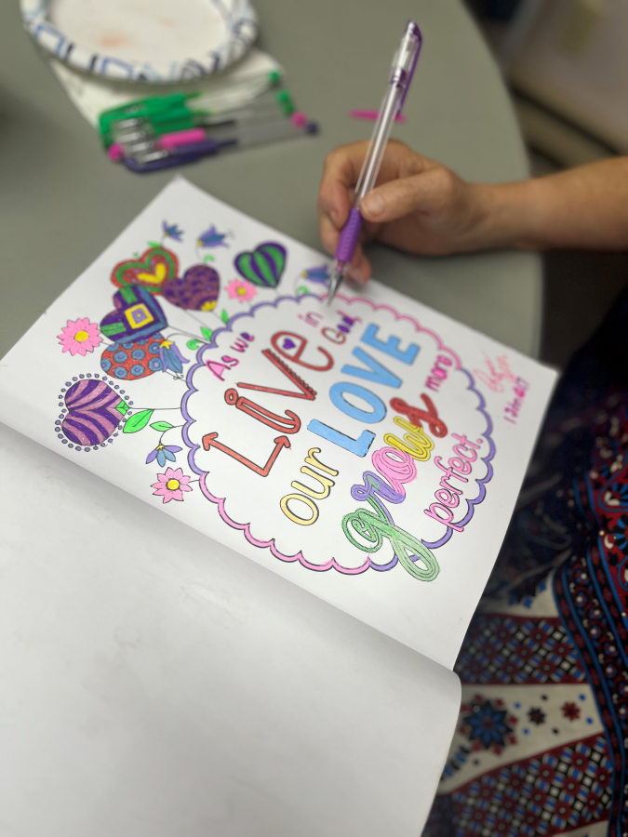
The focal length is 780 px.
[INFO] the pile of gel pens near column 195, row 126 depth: 49 cm
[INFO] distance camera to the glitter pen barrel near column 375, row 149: 44 cm
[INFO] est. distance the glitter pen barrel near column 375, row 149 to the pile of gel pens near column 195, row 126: 12 cm
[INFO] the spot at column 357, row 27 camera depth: 57 cm
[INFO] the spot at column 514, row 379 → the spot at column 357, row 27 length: 30 cm
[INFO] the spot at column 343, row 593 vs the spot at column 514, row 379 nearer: The spot at column 343, row 593
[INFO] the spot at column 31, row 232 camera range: 43 cm
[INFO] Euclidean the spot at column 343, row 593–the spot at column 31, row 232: 26 cm
